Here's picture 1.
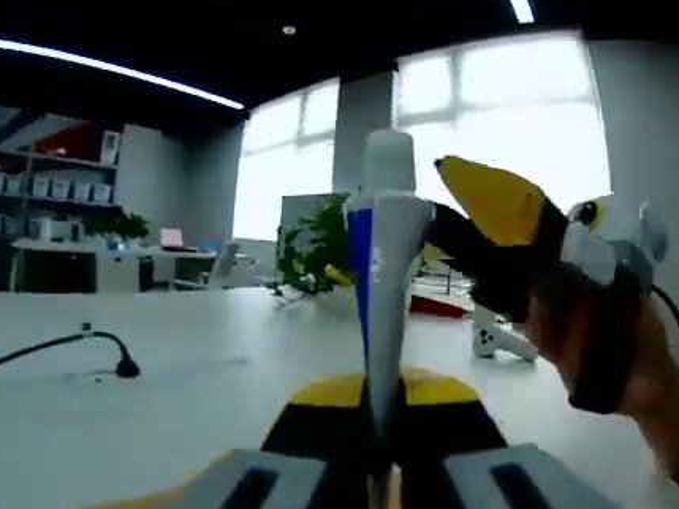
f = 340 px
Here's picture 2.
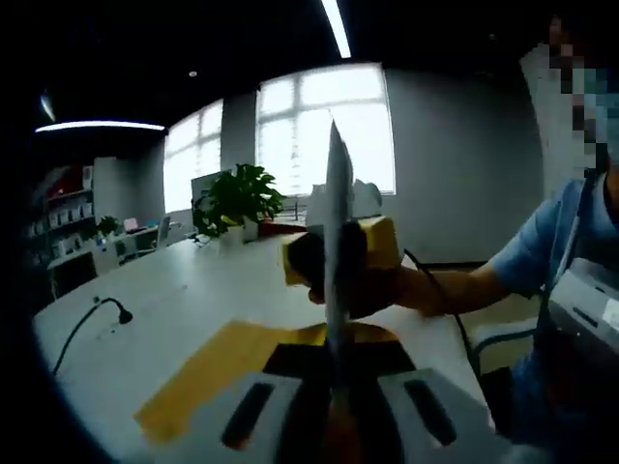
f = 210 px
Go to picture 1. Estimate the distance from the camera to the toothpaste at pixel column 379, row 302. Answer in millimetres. approximately 87 mm
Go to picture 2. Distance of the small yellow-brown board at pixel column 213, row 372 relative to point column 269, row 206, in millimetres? approximately 898 mm
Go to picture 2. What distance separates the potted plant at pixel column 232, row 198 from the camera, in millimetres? approximately 821 mm
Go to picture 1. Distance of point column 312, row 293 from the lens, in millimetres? approximately 1227 mm
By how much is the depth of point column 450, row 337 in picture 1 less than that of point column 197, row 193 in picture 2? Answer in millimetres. 1745 mm
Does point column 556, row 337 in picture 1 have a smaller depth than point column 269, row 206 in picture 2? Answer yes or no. yes
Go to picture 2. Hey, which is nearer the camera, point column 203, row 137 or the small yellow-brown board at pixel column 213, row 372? the small yellow-brown board at pixel column 213, row 372
